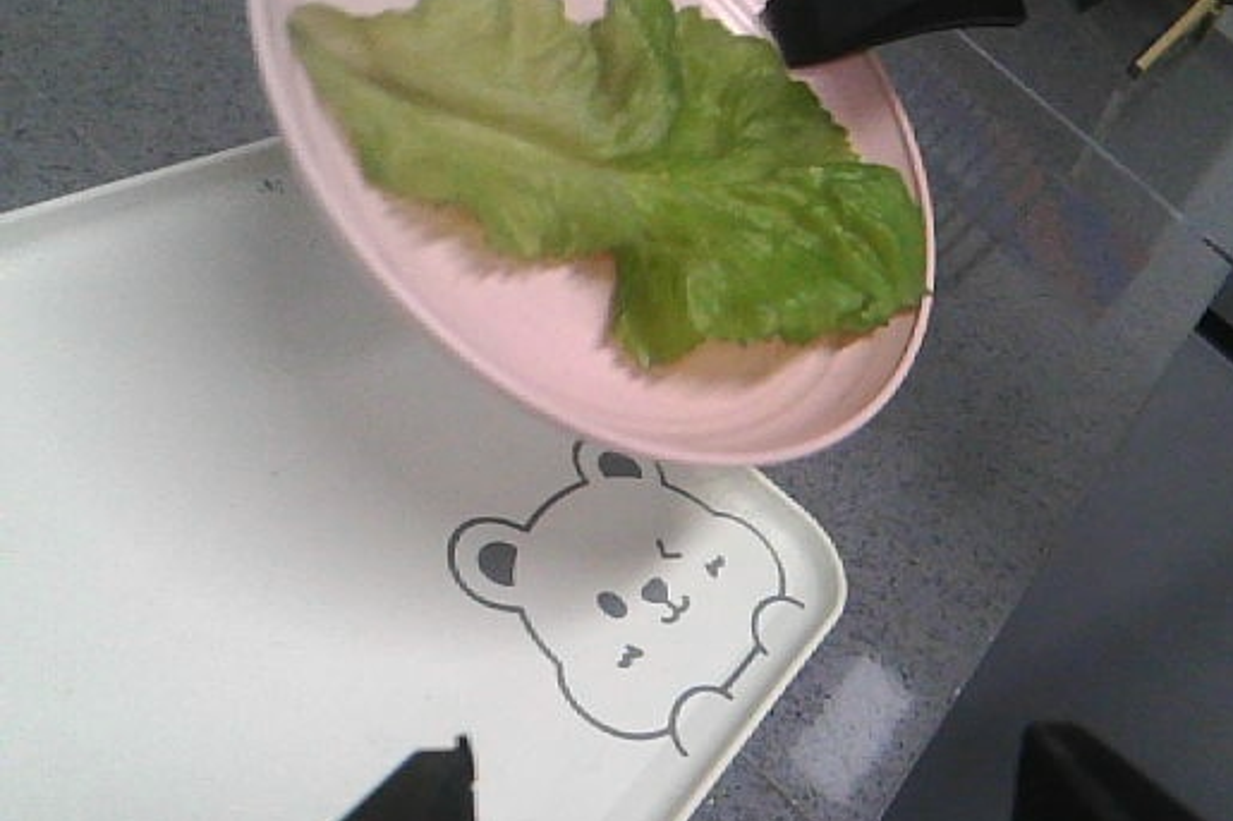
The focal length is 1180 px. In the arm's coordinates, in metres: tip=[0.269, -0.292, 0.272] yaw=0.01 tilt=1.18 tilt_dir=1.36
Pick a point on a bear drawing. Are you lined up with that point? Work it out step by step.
Bear drawing: at (628, 621)
Going straight down, the gripper lands: below the image
Error right in the image ≈ 0.061 m
Error up in the image ≈ 0.165 m
Image right, in the arm's axes = (cos(yaw), sin(yaw)) = (cos(0.01), sin(0.01)) = (1.000, 0.010)
Image up, in the arm's axes = (-sin(yaw), cos(yaw)) = (-0.010, 1.000)
Move = error right × image right + error up × image up = 0.061 × (1.000, 0.010) + 0.165 × (-0.010, 1.000) = (0.059, 0.166) m
Target = tip + move = (0.269, -0.292) + (0.059, 0.166) = (0.328, -0.126) m
Length of the move = √(0.059² + 0.166²) = 0.176 m
Lined up (within 0.02 m)? 0.176 ≥ 0.02, so no
